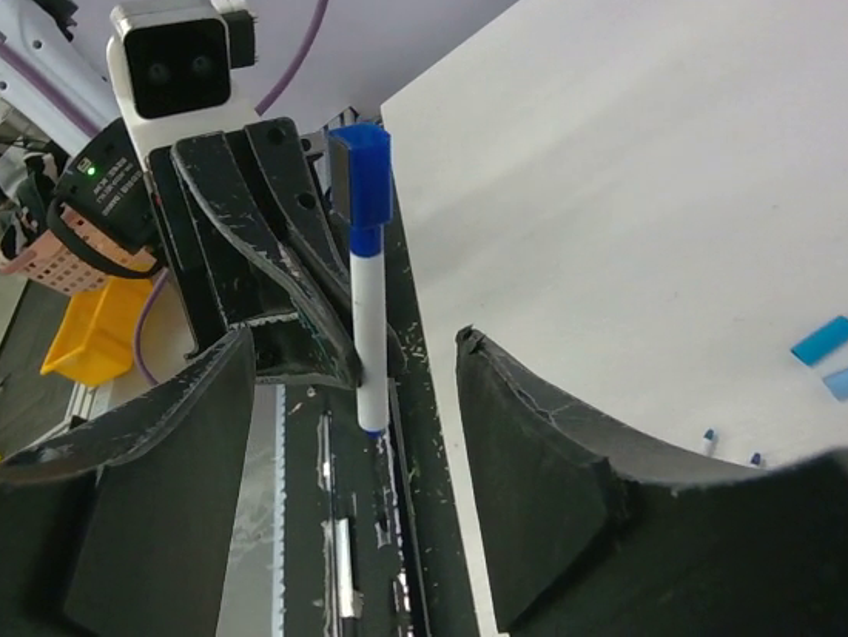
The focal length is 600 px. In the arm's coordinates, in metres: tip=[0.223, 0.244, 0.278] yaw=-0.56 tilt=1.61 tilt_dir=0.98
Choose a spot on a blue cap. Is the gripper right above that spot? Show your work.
Blue cap: pixel (367, 142)
Spot straight below the gripper: (676, 575)
Error right in the image ≈ 0.026 m, ignoring height (the point only appears left of the landing spot because of the viewpoint)
Error up in the image ≈ 0.028 m
Image right, in the arm's axes = (cos(yaw), sin(yaw)) = (cos(-0.56), sin(-0.56)) = (0.847, -0.531)
Image up, in the arm's axes = (-sin(yaw), cos(yaw)) = (0.531, 0.847)
Move = error right × image right + error up × image up = 0.026 × (0.847, -0.531) + 0.028 × (0.531, 0.847) = (0.037, 0.010) m
Goal = tip + move = (0.223, 0.244) + (0.037, 0.010) = (0.260, 0.254) m
Length of the move = √(0.037² + 0.010²) = 0.038 m
Lined up (within 0.02 m)? 0.038 ≥ 0.02, so no
